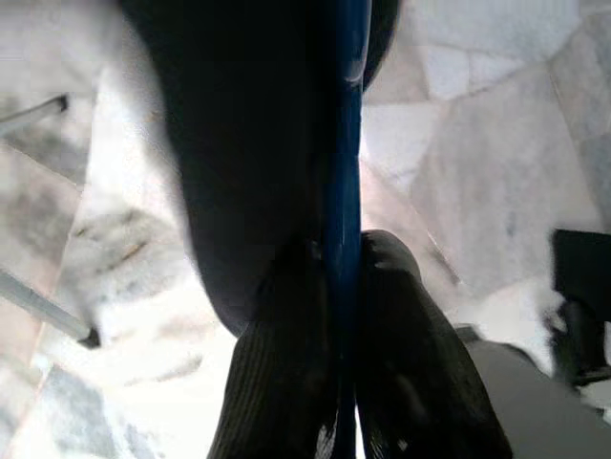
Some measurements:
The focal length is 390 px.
Question: Estimate the camera's range to pixel (154, 197).
Answer: Approx. 0.673 m.

Question: What's the camera's distance to pixel (483, 28)?
Answer: Approx. 0.644 m.

Question: Please tell me the depth of pixel (121, 207) as seen from the camera.
Answer: Approx. 0.678 m.

Question: Quick one: depth of pixel (551, 104)?
Answer: Approx. 0.625 m.

Question: If you stretched a string from pixel (47, 268) straight to pixel (109, 237), how long would it be?
Answer: Approx. 0.129 m.

Question: Depth estimate for pixel (109, 237), please.
Answer: Approx. 0.677 m.

Question: Tell me how far into the scene pixel (89, 251) sits, measured from the camera.
Answer: Approx. 0.679 m.

Question: Pixel (47, 268) is less than 2 m from camera, true?
Answer: Yes.

